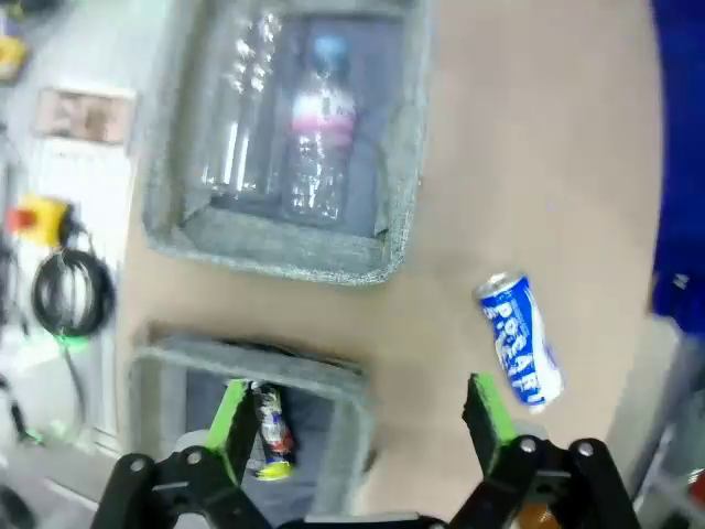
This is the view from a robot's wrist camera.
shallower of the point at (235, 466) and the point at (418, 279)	the point at (235, 466)
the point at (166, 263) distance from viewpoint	15.1 inches
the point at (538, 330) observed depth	13.2 inches
